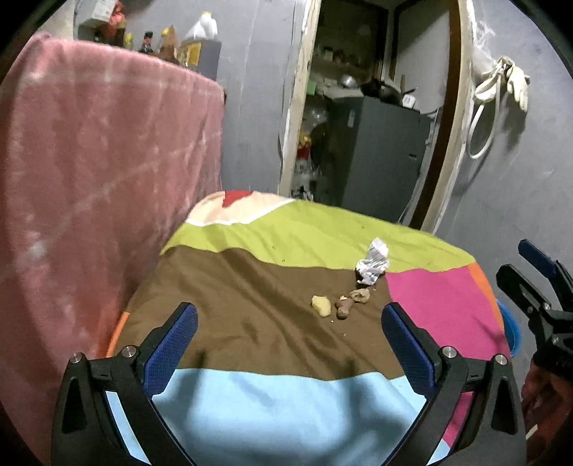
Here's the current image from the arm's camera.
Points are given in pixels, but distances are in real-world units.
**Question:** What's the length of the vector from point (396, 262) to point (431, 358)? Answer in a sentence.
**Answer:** It's about 9.4 inches.

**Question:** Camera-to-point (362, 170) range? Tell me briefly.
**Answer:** Around 42.7 inches.

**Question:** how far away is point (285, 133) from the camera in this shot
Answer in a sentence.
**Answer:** I'd estimate 25.6 inches.

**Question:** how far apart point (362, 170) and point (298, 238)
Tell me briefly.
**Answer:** About 37.7 inches apart.

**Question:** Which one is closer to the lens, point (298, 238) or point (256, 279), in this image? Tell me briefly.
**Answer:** Point (256, 279), I think.

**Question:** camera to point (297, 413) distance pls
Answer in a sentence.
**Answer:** The camera is 4.3 inches from point (297, 413).

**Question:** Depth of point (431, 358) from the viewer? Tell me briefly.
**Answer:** Roughly 2.4 inches.

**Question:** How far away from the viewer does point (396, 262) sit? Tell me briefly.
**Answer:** Approximately 11.0 inches.

